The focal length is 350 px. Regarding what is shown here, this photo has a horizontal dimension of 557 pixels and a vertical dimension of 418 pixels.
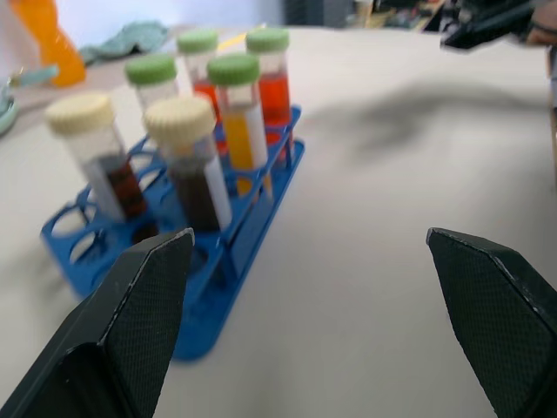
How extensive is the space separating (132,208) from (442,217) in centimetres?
22.6

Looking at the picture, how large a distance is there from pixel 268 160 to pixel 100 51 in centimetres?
63.1

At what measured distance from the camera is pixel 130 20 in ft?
2.591

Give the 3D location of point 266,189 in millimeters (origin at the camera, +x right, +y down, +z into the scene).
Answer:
(-10, -17, 274)

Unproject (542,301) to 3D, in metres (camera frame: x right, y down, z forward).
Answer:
(0.048, 0.017, 0.062)

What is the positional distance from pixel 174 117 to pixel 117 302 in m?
0.126

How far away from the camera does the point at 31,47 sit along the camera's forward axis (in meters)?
0.639

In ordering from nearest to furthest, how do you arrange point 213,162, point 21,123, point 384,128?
point 213,162 → point 384,128 → point 21,123

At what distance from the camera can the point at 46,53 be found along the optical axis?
23.19 inches

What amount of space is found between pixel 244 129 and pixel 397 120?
8.75 inches

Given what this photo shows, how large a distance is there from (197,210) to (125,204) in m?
0.059

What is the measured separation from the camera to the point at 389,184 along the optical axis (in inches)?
11.78

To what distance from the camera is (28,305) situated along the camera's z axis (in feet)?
0.776

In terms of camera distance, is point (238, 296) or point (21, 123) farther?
point (21, 123)

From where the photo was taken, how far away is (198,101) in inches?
7.15

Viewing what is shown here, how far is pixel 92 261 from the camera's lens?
0.219 m

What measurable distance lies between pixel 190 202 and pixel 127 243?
0.054 m

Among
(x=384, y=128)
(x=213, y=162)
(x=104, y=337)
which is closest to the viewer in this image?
(x=104, y=337)

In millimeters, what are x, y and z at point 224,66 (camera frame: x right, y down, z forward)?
(-34, -89, 212)

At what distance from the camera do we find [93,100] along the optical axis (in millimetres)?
197

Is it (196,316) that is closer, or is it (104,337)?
(104,337)

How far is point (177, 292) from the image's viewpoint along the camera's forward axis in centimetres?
8.8

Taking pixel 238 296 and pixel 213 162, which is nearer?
pixel 213 162
